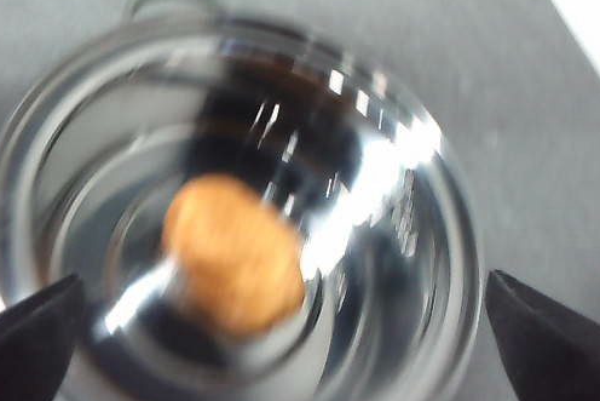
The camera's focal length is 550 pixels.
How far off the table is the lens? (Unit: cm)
36.0cm.
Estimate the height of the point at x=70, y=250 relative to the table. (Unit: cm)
5.1cm.
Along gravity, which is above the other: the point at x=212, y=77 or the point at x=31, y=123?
The point at x=31, y=123.
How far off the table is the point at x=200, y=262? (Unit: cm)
9.0cm.
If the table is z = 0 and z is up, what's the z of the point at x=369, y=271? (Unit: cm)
7.3cm.
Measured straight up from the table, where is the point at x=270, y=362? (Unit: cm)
4.1cm.
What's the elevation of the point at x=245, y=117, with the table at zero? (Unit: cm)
8.1cm.
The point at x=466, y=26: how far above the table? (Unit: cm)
0.0cm.
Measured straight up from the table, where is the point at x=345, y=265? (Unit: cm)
5.8cm.
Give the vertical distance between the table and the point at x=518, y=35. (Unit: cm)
0.0cm.
